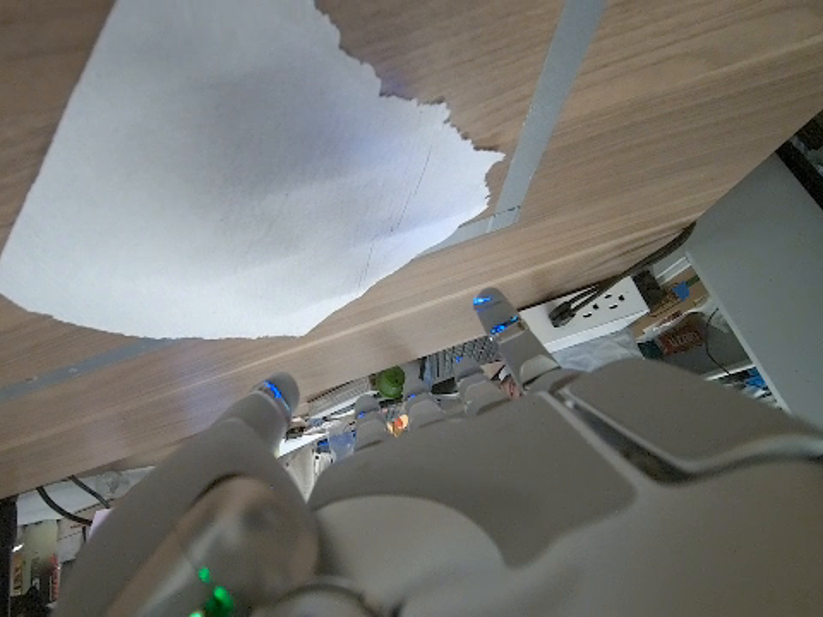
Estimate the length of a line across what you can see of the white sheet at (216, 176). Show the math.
Actual span ≈ 18.6 cm
Endpoints: (67, 110), (407, 260)
Span in pixels = sqrt((407 - 67)^2 + (260 - 110)^2) = 372 px
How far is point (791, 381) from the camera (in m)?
1.029
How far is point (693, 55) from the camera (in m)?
0.174
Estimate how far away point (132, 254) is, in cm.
18.1
